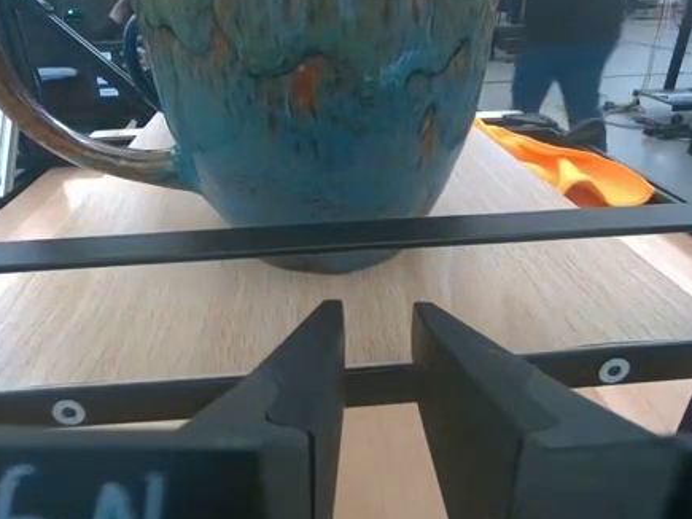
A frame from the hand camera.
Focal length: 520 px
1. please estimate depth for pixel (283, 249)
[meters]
I'd estimate 0.107 m.
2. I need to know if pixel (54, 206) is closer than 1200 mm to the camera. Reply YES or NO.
YES
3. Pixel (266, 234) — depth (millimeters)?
Estimated at 110 mm.
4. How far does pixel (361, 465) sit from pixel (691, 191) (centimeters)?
About 291.1 cm apart.
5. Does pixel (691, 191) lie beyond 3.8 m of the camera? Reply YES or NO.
NO
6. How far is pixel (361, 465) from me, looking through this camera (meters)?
That's 0.270 m.
